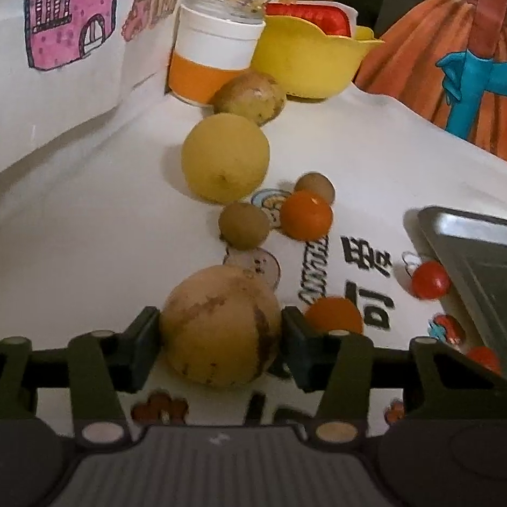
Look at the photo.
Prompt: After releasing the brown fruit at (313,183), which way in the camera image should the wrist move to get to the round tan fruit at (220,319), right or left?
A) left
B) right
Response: A

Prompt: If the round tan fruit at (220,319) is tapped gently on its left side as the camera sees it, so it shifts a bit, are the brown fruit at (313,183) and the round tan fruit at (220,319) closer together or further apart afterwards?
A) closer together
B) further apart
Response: A

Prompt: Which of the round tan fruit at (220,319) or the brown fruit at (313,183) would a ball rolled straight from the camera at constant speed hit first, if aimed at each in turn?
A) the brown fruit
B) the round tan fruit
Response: B

